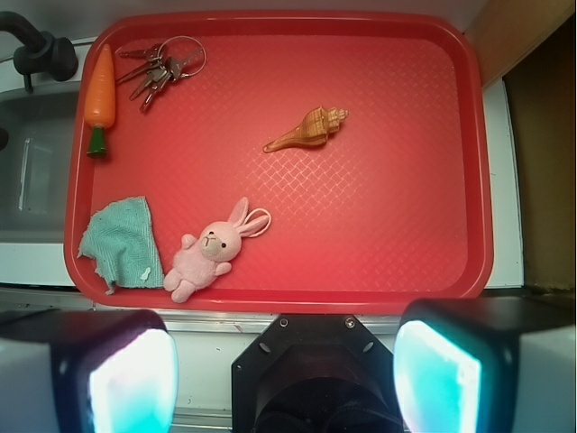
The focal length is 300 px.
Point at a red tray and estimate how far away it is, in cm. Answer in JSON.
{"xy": [378, 207], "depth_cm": 29.1}
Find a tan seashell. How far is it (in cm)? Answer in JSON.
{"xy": [307, 130], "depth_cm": 28.2}
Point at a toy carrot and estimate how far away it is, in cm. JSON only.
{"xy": [98, 95], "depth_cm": 29.4}
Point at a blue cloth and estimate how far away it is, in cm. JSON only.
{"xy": [123, 241], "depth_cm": 29.2}
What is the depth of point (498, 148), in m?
0.299
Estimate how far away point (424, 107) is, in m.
0.301
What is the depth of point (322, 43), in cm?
31.3
